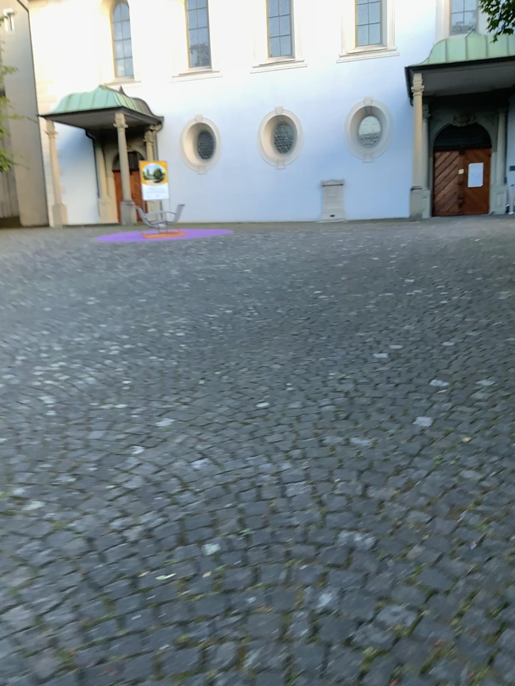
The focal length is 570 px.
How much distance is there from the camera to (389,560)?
186 cm

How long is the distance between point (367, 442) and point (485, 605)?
1.13 m

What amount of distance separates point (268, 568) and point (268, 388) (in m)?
1.76

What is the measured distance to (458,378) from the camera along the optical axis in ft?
11.3

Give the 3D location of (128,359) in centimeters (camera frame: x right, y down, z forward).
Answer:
(-97, 18, 438)

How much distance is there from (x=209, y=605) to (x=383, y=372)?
7.56ft

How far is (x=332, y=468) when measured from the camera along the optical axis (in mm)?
2482

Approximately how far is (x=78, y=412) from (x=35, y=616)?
168 cm

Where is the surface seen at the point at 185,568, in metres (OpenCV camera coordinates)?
(-0.23, 0.76, 1.87)

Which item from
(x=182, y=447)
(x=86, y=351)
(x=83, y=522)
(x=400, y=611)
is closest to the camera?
(x=400, y=611)

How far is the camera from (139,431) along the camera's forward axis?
3.00 metres

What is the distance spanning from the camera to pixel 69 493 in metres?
2.40

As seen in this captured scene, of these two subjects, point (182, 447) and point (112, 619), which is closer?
point (112, 619)

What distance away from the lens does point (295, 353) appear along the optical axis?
4.27 metres

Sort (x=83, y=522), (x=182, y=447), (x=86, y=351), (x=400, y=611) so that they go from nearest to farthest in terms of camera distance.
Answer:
(x=400, y=611) < (x=83, y=522) < (x=182, y=447) < (x=86, y=351)

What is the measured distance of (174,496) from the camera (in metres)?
2.34

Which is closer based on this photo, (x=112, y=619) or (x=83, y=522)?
(x=112, y=619)

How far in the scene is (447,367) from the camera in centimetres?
367

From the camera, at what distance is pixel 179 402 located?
3.41 metres

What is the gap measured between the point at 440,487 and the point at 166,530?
108cm

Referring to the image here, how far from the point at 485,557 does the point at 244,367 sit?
2383 mm

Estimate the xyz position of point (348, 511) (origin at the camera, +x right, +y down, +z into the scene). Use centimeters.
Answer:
(35, 66, 215)
